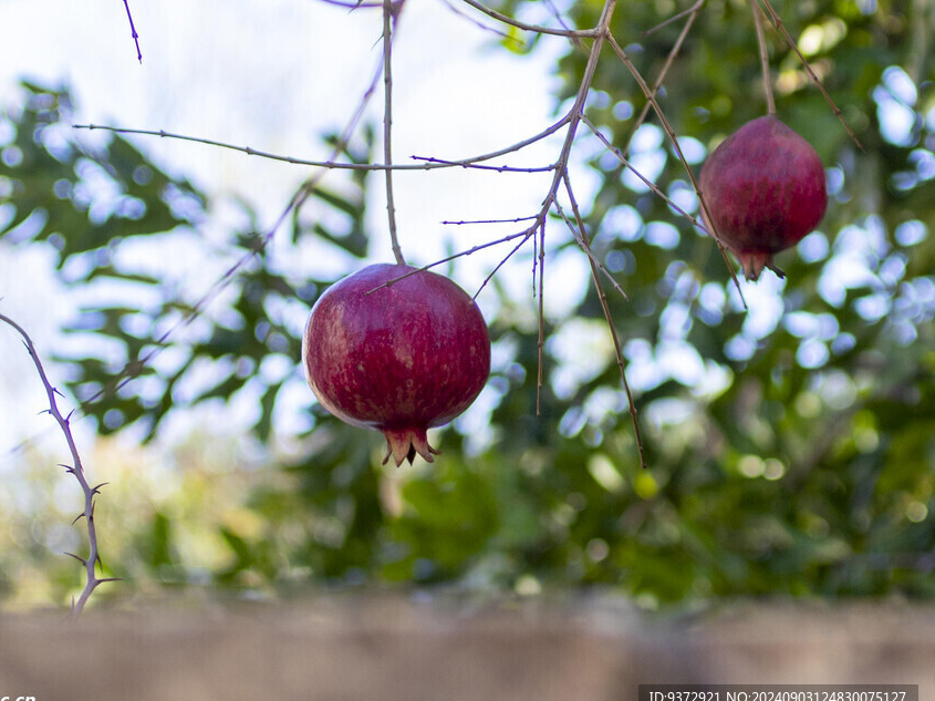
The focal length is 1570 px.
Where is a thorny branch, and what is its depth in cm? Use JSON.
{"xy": [51, 398], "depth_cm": 79.8}
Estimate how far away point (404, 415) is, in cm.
70.5
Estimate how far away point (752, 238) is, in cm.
80.7
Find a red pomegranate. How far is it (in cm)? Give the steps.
Location: (397, 354)
Endpoints: (320, 298), (469, 404)
Apparent size = sqrt((469 - 320)^2 + (404 - 298)^2) = 183 px
Physical size: about 8.2 cm
Depth = focal length * physical size / apparent size = 1570 * 8.2 / 183 = 70.3 cm
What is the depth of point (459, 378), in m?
0.699
